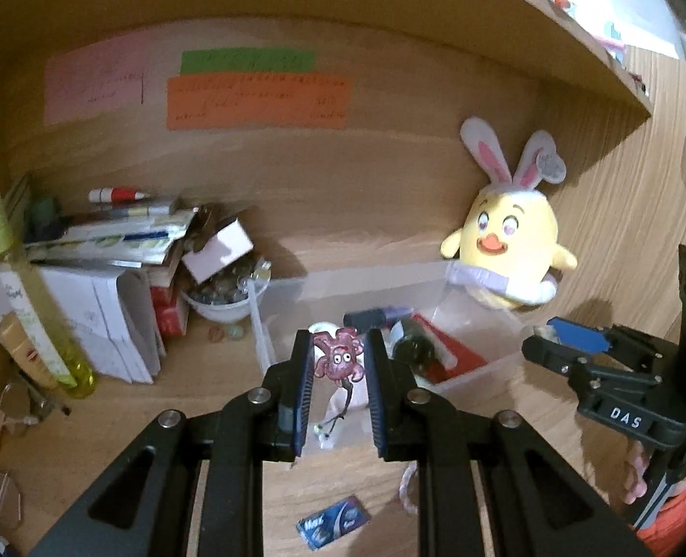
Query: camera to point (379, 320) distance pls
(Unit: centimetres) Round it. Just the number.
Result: 34
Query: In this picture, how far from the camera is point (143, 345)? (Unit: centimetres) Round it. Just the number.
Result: 23
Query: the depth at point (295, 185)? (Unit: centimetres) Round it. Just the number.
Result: 35
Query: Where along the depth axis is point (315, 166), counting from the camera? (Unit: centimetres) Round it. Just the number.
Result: 34
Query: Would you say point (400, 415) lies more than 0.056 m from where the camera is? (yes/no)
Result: yes
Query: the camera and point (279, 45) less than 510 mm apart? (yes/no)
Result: yes
